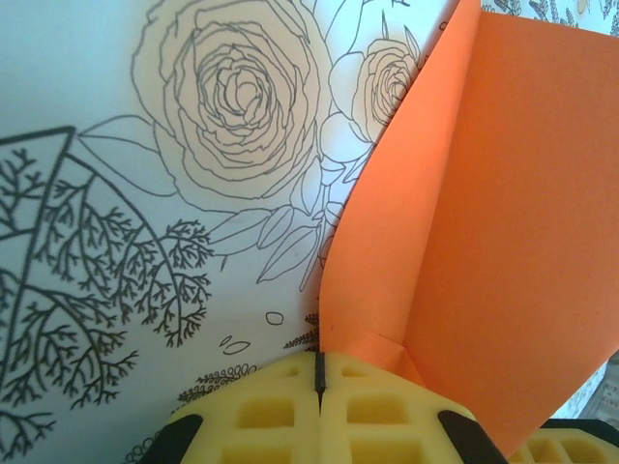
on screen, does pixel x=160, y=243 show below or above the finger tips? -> Above.
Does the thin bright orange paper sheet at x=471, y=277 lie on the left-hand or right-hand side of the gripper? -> Right.
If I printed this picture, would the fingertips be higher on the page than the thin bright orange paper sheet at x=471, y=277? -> No.
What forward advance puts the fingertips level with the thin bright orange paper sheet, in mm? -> 20 mm.
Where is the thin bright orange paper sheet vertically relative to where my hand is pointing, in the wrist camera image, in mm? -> Up by 15 mm.
